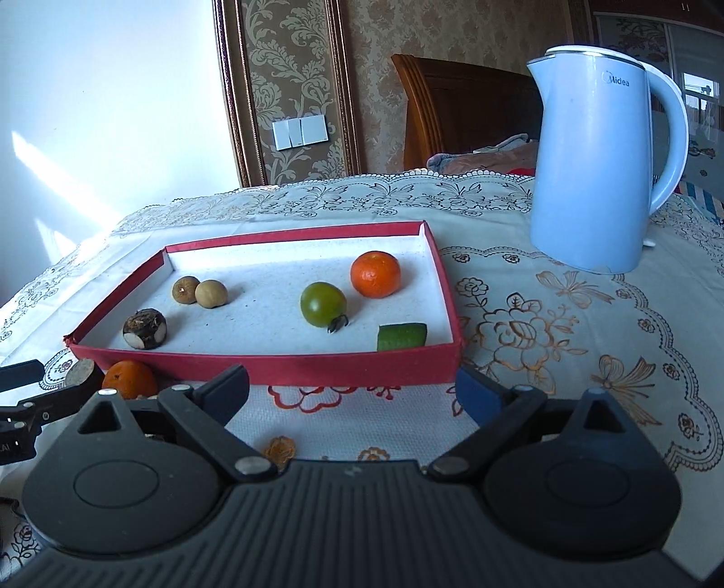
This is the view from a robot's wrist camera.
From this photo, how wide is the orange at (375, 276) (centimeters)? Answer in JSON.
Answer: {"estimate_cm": 4.1}
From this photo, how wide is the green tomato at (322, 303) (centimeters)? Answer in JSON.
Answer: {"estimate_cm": 3.4}
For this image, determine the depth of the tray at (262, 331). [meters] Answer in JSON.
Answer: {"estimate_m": 0.263}
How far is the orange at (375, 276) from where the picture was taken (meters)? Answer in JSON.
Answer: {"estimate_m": 0.269}
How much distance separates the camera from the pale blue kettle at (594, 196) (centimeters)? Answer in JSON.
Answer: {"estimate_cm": 25.9}
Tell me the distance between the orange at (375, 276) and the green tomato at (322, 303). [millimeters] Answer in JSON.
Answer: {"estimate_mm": 52}
